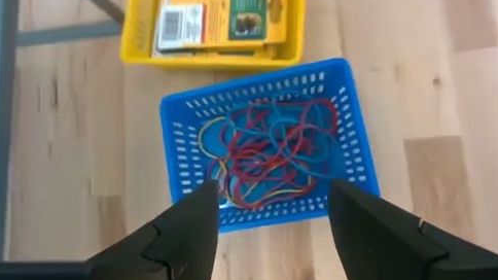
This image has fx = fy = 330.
The crayon box at 219,12 and the yellow basket at 138,19 sit about 7.2 cm from each other.
The estimated width of the blue basket at 181,170 is 15.3 cm.
The camera's distance to the yellow basket at 138,19 comes out to 29.5 cm.
